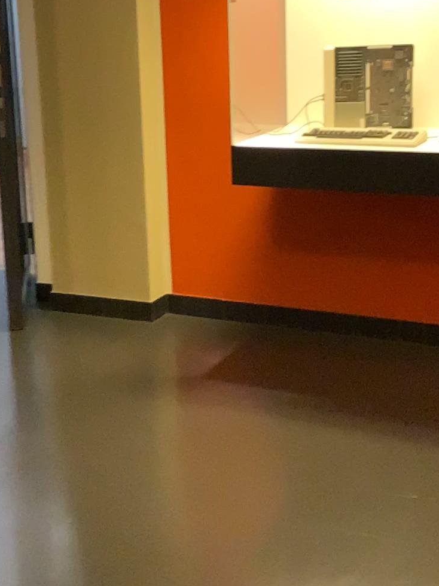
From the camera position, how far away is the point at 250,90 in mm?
4064

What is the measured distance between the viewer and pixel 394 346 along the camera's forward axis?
3951mm

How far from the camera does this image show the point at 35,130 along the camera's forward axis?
438cm

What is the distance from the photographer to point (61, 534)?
2.68 meters

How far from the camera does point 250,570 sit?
2.50m

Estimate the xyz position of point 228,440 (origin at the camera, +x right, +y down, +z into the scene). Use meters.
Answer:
(0.03, 0.47, 3.20)

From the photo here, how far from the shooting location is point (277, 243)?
4.19 metres

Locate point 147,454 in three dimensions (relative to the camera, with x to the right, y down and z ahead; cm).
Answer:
(-23, 51, 313)

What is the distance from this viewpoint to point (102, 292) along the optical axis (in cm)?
446

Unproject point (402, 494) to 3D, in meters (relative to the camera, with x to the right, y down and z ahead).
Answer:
(0.52, 0.56, 2.84)

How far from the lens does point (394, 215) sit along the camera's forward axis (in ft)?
12.9

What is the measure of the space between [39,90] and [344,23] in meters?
1.45

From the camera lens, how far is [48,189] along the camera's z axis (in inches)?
176
